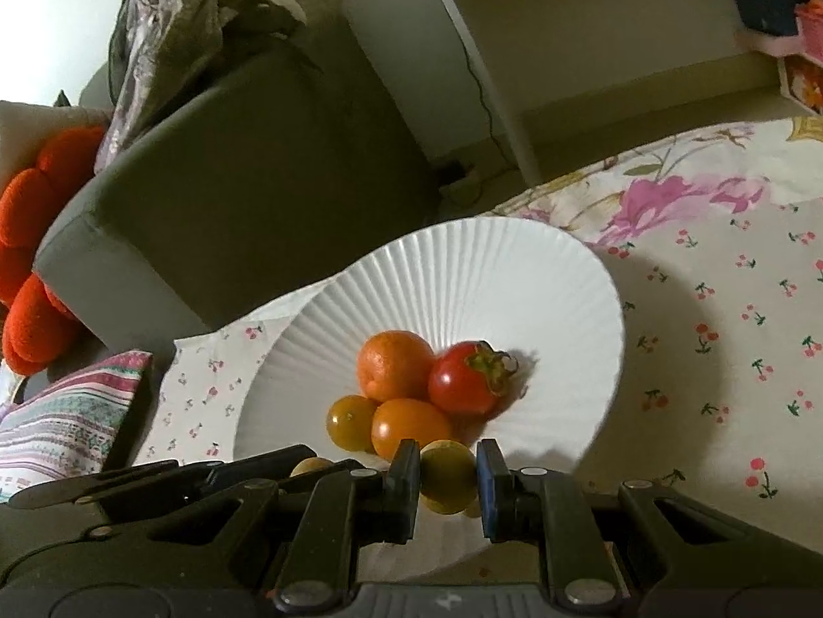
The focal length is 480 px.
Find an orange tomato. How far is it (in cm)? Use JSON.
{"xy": [398, 421], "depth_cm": 21.3}
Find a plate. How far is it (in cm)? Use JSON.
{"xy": [516, 284], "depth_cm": 25.1}
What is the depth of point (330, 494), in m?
0.090
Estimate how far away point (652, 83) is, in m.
0.986
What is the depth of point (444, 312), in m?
0.277
